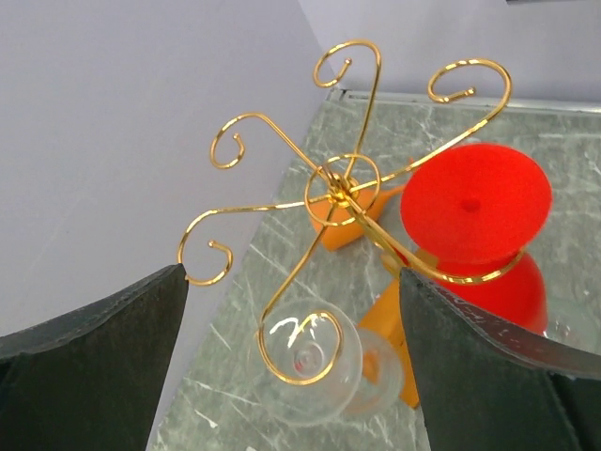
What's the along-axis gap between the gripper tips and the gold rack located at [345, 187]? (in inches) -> The axial distance from the jaws to the gold rack located at [345, 187] is 4.7 inches.
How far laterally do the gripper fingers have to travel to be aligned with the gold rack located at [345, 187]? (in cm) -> The side offset from the fingertips to the gold rack located at [345, 187] works out to 3.1 centimetres right.
